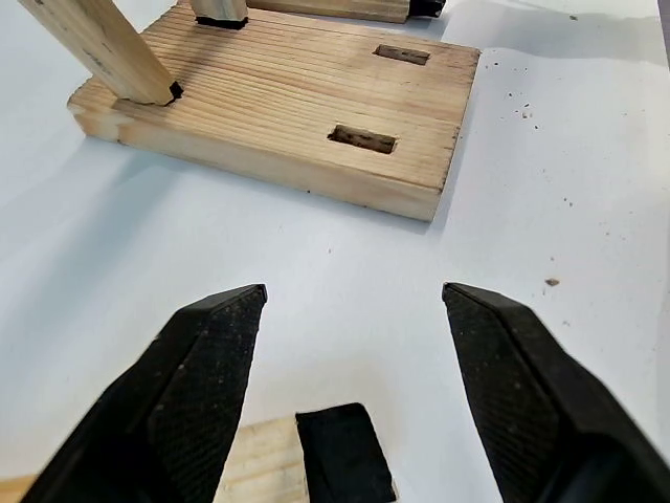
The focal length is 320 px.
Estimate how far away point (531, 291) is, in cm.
16.6
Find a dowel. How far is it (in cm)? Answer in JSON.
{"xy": [89, 26], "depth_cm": 14.4}
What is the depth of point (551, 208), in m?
0.194
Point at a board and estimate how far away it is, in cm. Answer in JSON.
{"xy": [300, 104], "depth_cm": 20.3}
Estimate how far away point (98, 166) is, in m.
0.212
